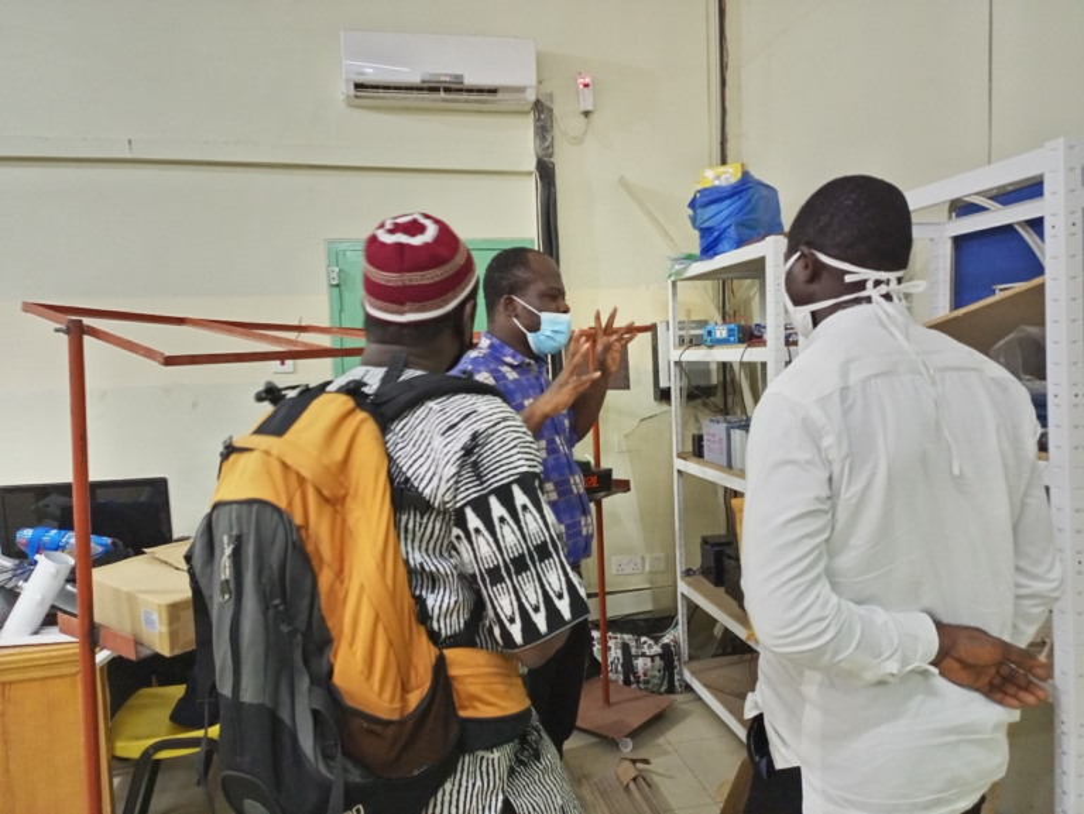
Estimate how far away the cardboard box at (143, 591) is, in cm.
173.1
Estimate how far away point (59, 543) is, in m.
2.123
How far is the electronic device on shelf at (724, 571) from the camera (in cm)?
263.5
